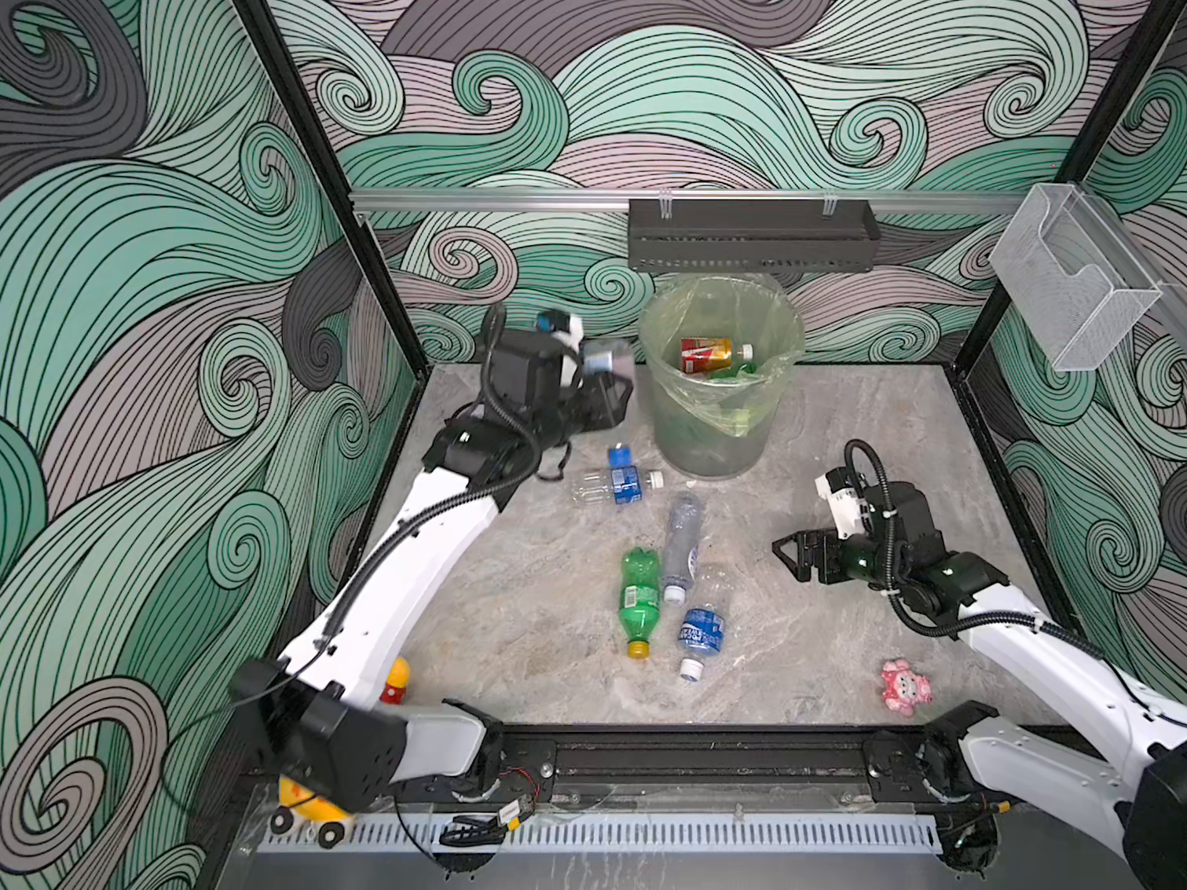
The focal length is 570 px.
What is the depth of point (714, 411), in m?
0.870
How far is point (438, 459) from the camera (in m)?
0.498
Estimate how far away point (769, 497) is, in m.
1.025
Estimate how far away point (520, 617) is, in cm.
88.6
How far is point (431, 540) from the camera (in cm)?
45.6
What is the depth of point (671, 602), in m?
0.876
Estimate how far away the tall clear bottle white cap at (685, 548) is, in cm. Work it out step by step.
Endpoints: (678, 602), (692, 493)
Physical size ≈ 18.9 cm
Size in the image = sqrt((692 - 678)^2 + (602 - 493)^2) = 110 px
Depth = focal length * physical size / size in the image = 570 * 18.9 / 110 = 97.9 cm
